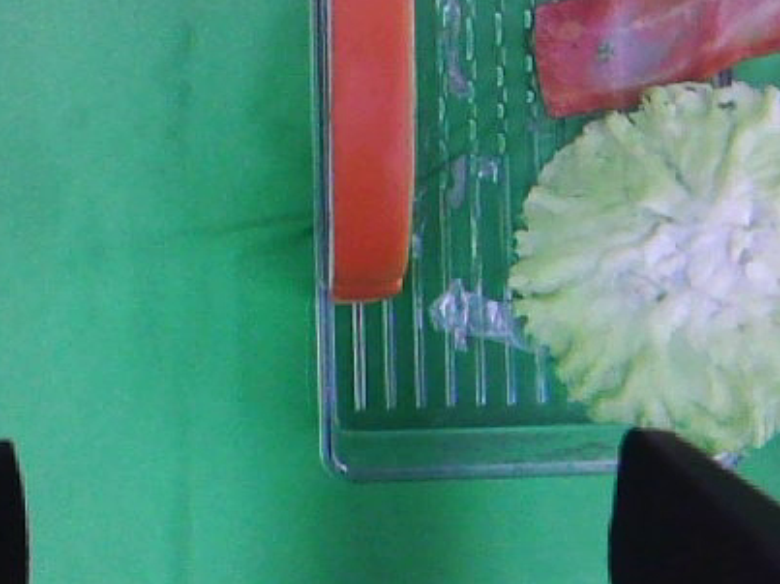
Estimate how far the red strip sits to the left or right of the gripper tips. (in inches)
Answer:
right 0.6 inches
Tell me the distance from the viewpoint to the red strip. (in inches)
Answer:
8.9 inches
